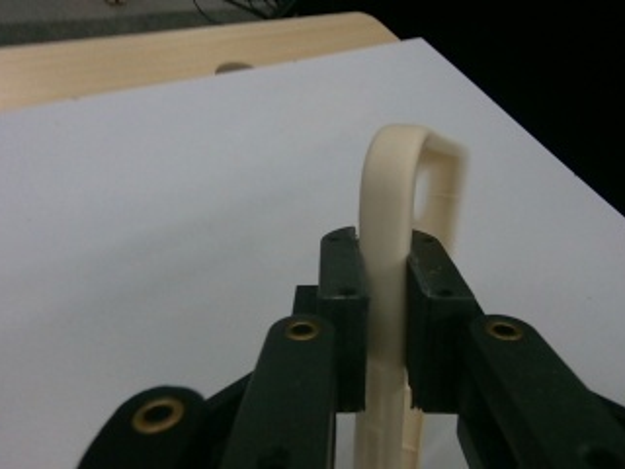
Relative to the camera, the case at x=411, y=167 sits at a depth of 0.09 m.
Of the spot at x=55, y=229 and the spot at x=346, y=346, the more remote from the camera is the spot at x=55, y=229.
The distance of the spot at x=319, y=354 from the case at x=411, y=167 is about 0.04 m.
From where the picture was taken, the spot at x=475, y=366 is about 0.07 m away.
Depth-wise, the spot at x=295, y=231 exceeds the spot at x=571, y=428 by 0.25 m.
The spot at x=280, y=188 sits 0.32 m from the camera.
Looking through the camera, the spot at x=319, y=354 is about 0.06 m away.
